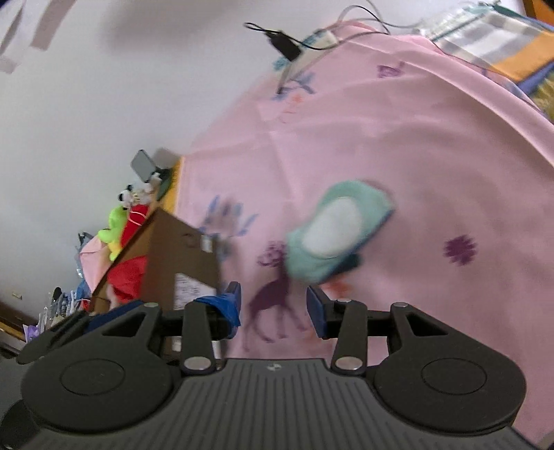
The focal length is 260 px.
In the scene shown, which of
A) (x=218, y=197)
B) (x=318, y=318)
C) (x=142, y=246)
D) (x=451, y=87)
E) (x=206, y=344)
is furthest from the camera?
(x=218, y=197)

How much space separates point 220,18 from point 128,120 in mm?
368

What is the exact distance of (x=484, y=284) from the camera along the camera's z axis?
0.135 meters

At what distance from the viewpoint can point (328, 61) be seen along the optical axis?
420 mm

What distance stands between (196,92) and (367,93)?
18.28 inches

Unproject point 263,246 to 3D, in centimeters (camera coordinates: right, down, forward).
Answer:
(-1.5, 2.3, 31.0)

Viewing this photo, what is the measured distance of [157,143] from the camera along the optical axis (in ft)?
2.179

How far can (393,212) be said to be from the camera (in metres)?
0.213

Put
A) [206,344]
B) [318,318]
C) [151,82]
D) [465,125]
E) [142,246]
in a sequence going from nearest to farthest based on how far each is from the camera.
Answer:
[206,344], [318,318], [465,125], [142,246], [151,82]

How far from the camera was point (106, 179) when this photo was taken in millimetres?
702

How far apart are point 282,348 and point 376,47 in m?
0.466

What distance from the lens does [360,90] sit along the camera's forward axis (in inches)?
12.41

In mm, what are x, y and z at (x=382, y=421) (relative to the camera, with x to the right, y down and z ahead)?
(23, 42, 41)

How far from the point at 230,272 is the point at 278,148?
198 mm

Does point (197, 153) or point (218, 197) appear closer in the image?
point (218, 197)

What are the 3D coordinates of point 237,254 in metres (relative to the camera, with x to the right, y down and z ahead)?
(-0.052, 0.036, 0.338)

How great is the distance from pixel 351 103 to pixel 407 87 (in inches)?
3.35

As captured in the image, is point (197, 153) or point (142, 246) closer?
point (142, 246)

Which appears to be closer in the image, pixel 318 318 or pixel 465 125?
pixel 318 318

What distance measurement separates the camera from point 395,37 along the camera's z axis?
0.323 meters

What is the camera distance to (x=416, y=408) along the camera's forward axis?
0.137 ft

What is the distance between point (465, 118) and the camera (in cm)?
18.9

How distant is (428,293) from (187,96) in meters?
0.671
